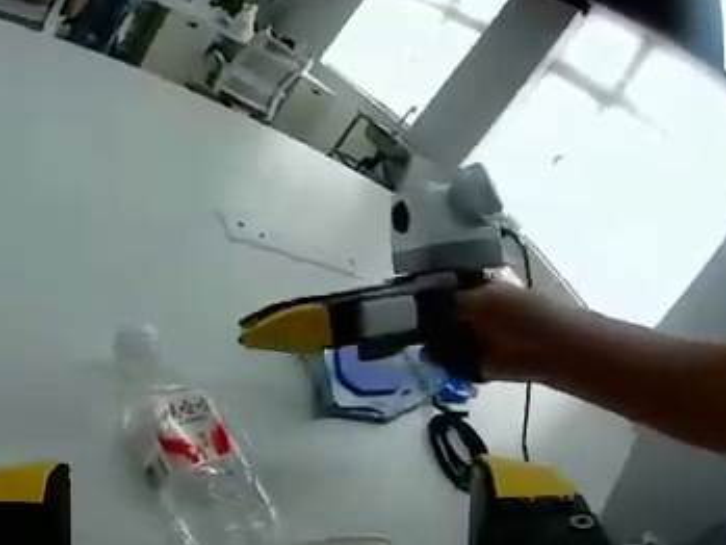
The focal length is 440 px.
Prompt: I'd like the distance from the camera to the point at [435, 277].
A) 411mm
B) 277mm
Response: B) 277mm

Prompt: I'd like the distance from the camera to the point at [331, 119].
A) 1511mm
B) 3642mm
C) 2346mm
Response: B) 3642mm

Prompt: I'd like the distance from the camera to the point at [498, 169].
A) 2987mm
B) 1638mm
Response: A) 2987mm

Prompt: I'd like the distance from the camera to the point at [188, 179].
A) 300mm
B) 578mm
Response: B) 578mm

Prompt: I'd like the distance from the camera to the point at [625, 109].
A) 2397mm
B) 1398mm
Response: A) 2397mm

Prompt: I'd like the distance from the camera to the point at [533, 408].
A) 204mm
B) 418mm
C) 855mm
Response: C) 855mm

